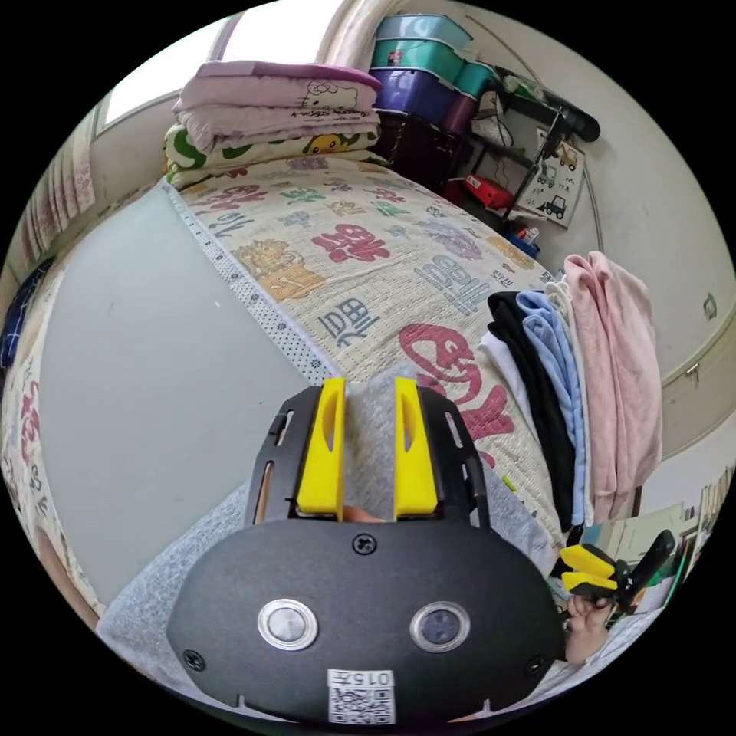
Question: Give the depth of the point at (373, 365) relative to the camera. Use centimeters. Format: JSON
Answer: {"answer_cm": 30.5}

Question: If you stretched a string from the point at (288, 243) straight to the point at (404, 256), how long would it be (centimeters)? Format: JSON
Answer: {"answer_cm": 26.2}

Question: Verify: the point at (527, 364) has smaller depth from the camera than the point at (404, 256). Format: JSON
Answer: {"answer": true}

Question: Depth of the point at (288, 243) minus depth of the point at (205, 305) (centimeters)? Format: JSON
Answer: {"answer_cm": 12.6}

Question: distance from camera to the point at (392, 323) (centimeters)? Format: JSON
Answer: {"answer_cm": 35.0}

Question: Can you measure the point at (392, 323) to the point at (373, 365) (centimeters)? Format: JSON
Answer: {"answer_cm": 9.1}

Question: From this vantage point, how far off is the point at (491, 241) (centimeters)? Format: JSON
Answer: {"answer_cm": 69.0}

